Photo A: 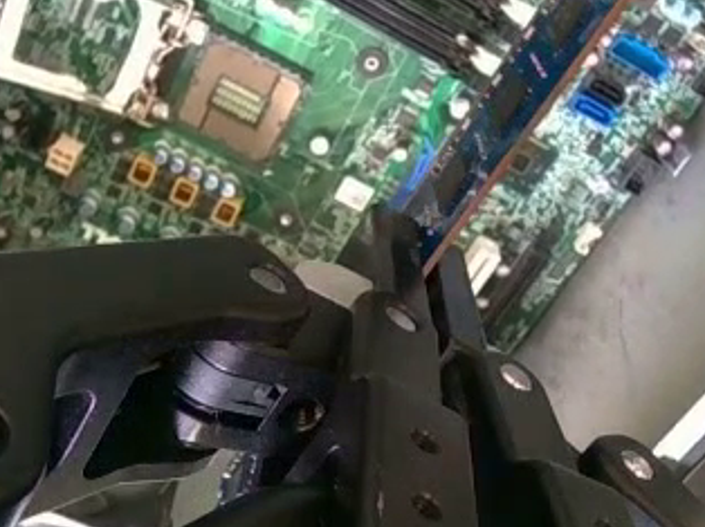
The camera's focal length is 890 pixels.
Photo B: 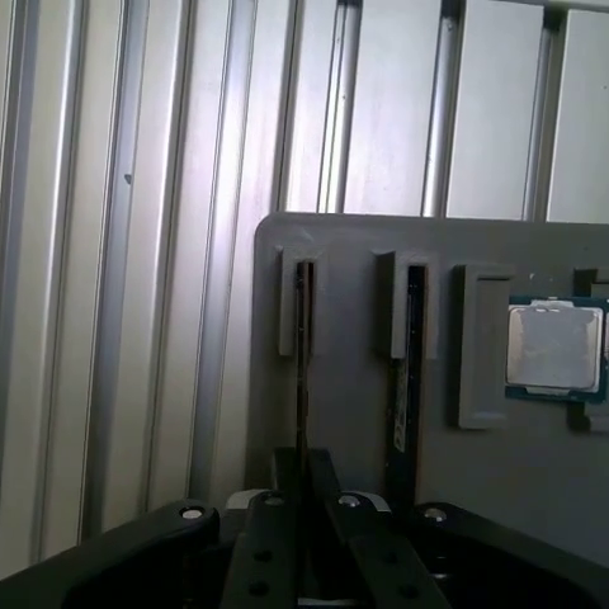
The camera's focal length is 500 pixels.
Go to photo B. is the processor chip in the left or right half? right
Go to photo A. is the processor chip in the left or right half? left
